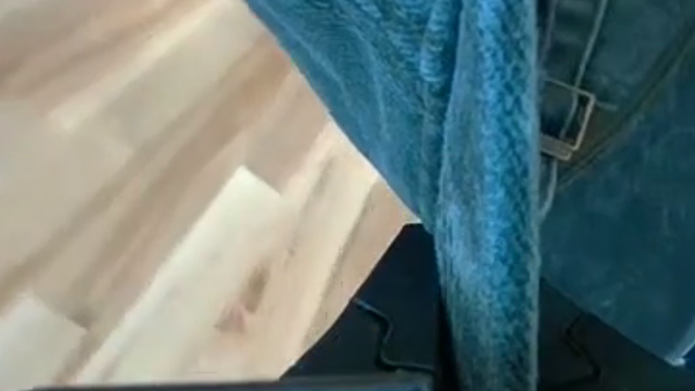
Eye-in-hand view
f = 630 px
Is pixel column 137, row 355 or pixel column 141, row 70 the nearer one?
The closer one is pixel column 137, row 355.
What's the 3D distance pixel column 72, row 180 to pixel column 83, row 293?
Just about 0.068m.
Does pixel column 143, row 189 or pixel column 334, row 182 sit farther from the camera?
I'd go with pixel column 334, row 182.
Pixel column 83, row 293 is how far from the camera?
The depth is 0.337m.
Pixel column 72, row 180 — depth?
0.366m.
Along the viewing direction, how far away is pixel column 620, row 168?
Around 0.160m.
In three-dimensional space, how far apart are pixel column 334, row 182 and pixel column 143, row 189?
Somewhere around 0.140m.
